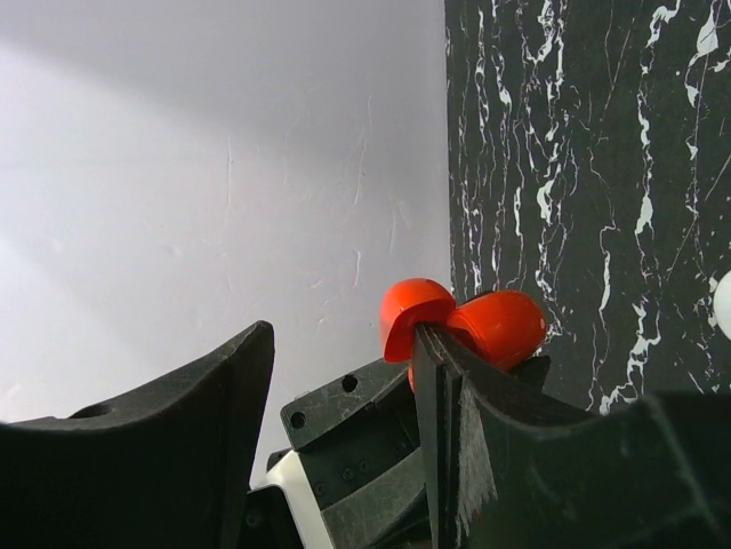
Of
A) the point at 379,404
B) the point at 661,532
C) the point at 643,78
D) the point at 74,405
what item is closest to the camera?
the point at 661,532

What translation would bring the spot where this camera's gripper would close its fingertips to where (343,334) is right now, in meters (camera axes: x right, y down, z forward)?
(-0.029, 0.072, 0.571)

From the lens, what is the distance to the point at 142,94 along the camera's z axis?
0.610 metres

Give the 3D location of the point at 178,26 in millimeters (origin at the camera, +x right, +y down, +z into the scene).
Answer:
(-255, -342, 605)

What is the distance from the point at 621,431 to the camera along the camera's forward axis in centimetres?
4.0

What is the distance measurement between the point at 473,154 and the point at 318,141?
0.229 metres

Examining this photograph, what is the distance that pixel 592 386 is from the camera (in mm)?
387

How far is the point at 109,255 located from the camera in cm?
63.6

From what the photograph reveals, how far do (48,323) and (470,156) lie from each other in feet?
2.082

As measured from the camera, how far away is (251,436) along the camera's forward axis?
11.8 cm

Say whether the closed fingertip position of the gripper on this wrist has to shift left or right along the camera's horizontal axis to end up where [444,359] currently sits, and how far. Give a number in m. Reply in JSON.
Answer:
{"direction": "right", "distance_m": 0.026}

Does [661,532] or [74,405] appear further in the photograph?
[74,405]

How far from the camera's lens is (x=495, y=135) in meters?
0.524

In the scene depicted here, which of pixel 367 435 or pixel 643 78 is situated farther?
pixel 643 78

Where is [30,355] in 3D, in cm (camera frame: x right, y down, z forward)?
(-48.2, 10.9, 63.7)

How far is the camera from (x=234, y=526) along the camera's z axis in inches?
4.00

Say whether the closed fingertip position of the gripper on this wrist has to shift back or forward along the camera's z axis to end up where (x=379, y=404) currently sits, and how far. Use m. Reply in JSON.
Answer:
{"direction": "forward", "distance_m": 0.049}

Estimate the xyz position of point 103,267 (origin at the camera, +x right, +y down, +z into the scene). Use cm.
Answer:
(-37.6, -1.7, 63.7)

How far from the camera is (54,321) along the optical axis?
636 millimetres

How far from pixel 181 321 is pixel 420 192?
1.362 feet

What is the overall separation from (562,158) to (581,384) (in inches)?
8.03

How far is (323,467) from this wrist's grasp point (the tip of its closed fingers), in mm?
97

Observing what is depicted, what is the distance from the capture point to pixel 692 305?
0.284 m

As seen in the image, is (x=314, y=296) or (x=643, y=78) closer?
(x=643, y=78)

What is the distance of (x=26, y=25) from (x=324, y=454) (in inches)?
26.91

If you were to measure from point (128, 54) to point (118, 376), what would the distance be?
45.6cm

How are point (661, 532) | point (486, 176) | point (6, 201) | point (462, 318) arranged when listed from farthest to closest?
point (6, 201) → point (486, 176) → point (462, 318) → point (661, 532)
